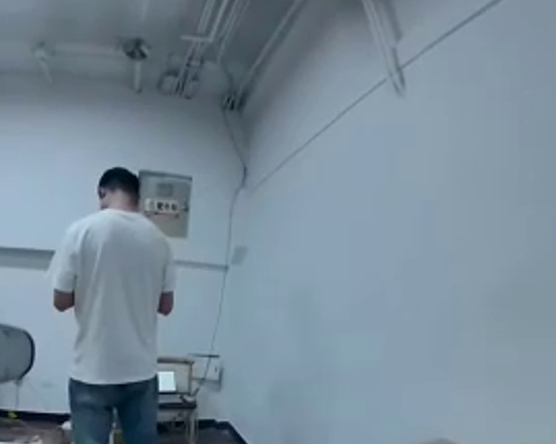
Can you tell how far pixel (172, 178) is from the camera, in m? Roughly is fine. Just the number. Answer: 2.37
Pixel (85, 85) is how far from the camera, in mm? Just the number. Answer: 2230
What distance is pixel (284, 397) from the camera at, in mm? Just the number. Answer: 1501
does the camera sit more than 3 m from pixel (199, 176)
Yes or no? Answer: no
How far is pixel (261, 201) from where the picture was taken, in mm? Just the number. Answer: 2195
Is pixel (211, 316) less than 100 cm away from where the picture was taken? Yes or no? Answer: no
